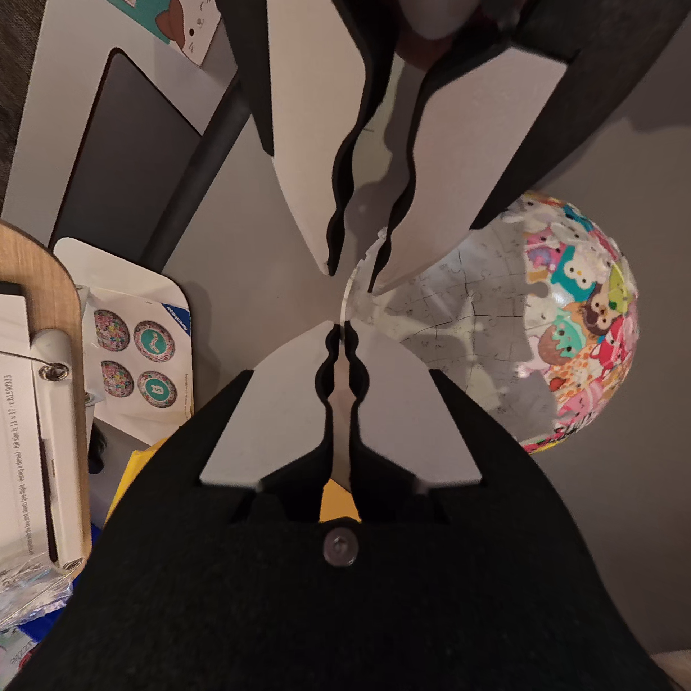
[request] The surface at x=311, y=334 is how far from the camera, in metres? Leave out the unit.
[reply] 0.113
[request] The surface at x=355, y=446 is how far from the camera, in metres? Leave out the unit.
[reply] 0.071
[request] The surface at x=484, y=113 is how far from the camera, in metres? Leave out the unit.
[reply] 0.068
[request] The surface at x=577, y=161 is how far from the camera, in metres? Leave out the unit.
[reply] 0.170
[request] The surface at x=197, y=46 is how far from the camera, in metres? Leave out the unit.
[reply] 0.197
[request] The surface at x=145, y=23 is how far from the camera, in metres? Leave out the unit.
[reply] 0.167
